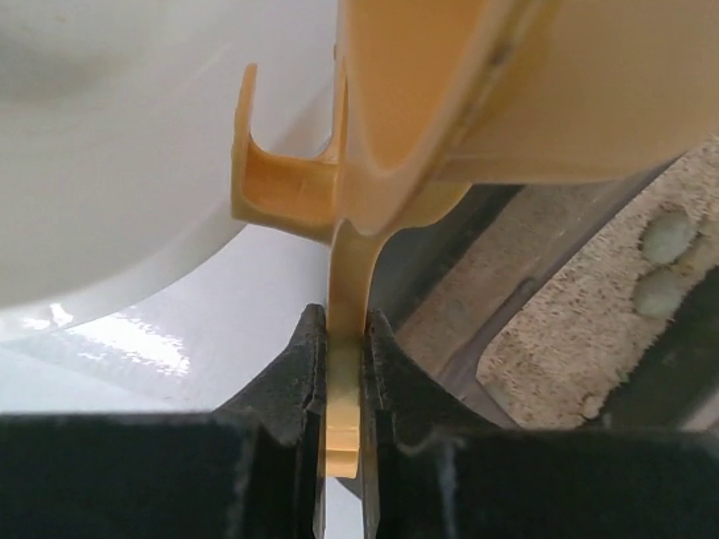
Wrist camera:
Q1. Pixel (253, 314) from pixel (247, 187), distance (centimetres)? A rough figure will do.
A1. 14 cm

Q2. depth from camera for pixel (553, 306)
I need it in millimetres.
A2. 308 mm

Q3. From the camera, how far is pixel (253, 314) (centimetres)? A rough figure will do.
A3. 24 cm

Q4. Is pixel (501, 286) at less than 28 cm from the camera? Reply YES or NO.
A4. YES

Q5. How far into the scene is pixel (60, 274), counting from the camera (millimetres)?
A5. 114 mm

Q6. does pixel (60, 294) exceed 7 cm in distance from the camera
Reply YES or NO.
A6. YES

